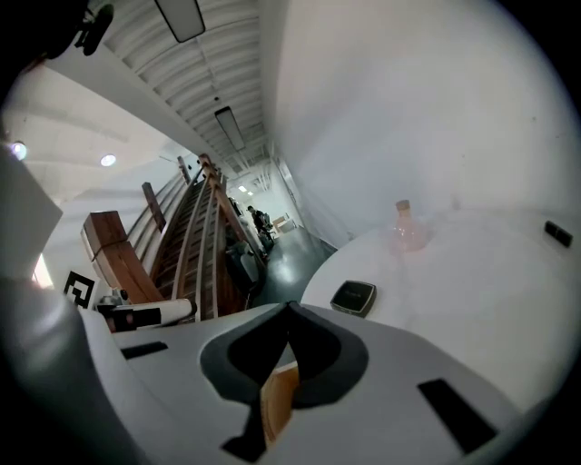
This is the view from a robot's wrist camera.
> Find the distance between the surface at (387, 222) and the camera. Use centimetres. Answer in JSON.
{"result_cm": 70.0}
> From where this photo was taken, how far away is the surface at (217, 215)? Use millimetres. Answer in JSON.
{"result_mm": 1955}
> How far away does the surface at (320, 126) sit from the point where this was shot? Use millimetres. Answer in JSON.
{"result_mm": 827}
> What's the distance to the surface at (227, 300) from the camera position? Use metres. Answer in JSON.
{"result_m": 1.200}
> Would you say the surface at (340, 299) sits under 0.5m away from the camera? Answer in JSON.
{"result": true}
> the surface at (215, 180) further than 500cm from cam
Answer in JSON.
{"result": false}
